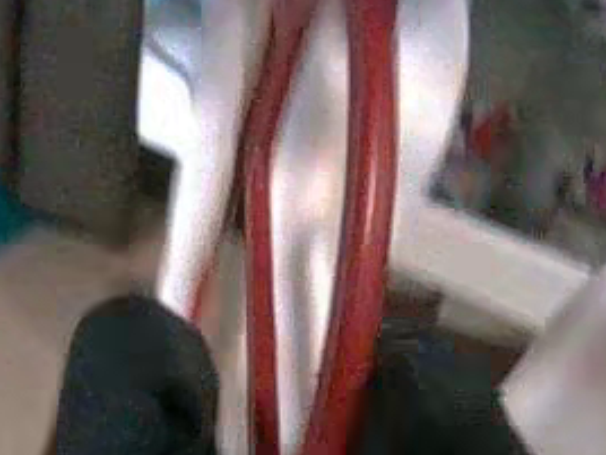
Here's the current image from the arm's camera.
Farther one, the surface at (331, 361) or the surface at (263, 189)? the surface at (263, 189)
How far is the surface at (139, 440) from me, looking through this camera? around 7.0 centimetres
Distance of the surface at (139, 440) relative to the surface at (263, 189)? around 5.1 centimetres
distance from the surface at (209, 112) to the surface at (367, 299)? around 5.2 centimetres
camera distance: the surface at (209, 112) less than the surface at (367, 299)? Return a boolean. false
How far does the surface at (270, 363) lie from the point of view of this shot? around 11.1 centimetres
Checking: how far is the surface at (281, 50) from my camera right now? around 11.6 centimetres
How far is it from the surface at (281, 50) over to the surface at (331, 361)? around 5.1 centimetres
